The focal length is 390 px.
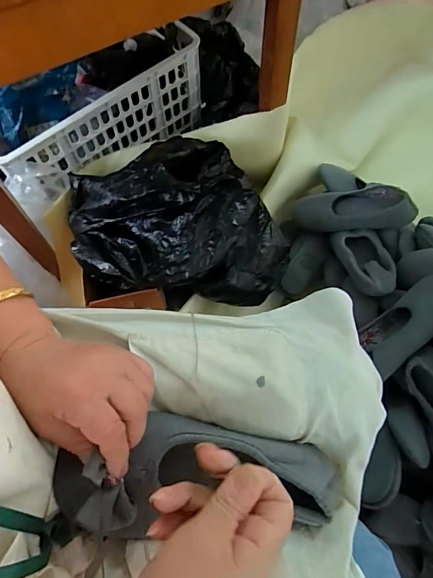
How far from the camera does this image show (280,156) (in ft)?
2.876

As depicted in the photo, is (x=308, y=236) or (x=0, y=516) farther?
(x=308, y=236)

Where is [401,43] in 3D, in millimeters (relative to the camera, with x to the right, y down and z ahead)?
(550, -729, 1156)

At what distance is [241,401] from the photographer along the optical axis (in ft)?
1.098

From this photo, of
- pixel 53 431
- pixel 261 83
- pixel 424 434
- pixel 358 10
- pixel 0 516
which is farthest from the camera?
pixel 358 10

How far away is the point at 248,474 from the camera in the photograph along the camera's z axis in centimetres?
25.9

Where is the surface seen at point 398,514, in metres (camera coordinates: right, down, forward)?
(0.276, 0.342, 0.591)

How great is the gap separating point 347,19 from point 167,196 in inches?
33.52

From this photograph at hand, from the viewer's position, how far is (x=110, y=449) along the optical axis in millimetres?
275

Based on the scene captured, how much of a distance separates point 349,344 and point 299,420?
8.7 cm

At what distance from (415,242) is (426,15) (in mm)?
821

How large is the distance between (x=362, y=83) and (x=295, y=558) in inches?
49.45

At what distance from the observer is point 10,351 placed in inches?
11.45

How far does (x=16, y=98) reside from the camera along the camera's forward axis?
720 mm

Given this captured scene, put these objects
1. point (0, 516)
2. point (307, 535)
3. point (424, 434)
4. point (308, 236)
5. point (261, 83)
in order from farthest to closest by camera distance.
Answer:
point (308, 236), point (261, 83), point (424, 434), point (307, 535), point (0, 516)

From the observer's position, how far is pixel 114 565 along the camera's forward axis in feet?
1.028

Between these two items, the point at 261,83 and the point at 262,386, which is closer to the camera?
the point at 262,386

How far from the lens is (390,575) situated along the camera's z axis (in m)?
0.311

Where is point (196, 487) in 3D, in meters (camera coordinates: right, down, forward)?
(-0.014, 0.140, 0.275)

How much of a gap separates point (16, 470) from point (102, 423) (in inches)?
2.28

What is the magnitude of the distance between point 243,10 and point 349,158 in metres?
0.586

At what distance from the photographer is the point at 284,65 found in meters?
0.719
